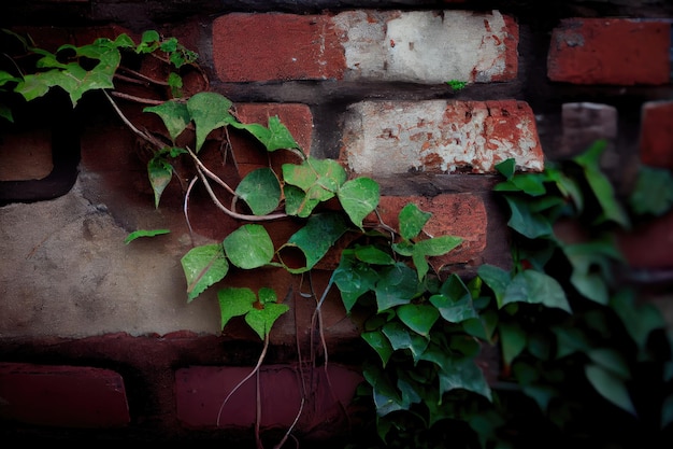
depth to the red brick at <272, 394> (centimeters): 41
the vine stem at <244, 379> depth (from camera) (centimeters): 40
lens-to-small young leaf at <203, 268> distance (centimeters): 38
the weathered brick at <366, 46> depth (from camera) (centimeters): 39
